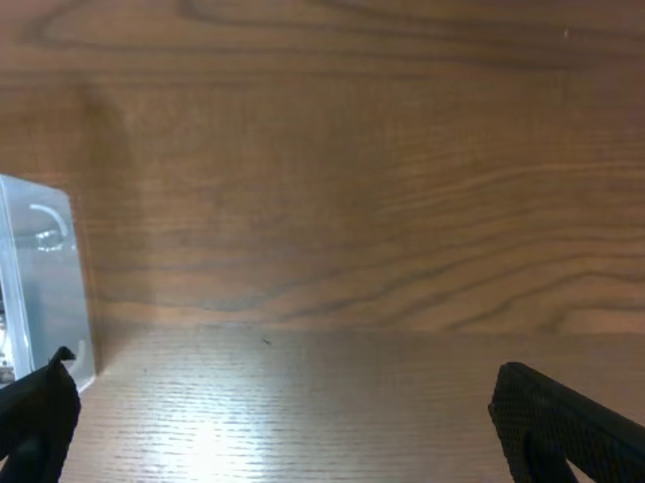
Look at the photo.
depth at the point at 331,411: 33.8 centimeters.
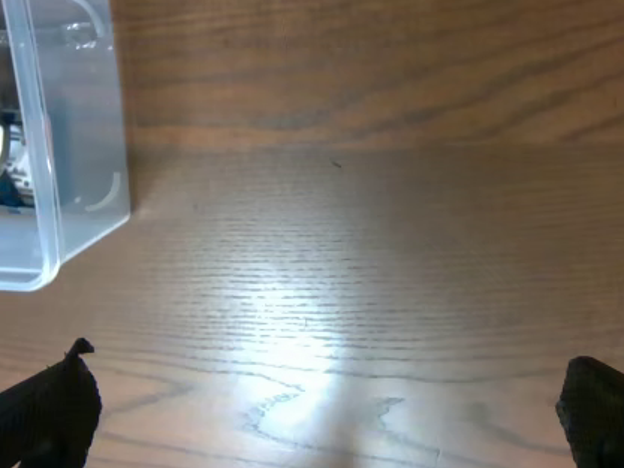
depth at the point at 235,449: 39.3 centimeters.
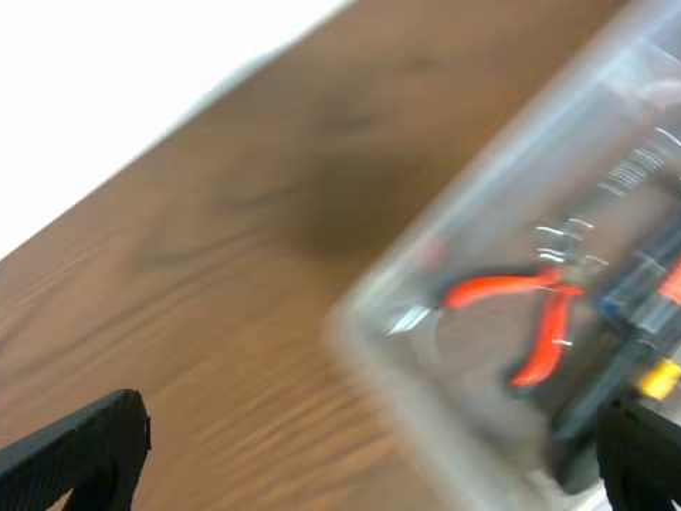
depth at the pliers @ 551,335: 30.5 centimeters.
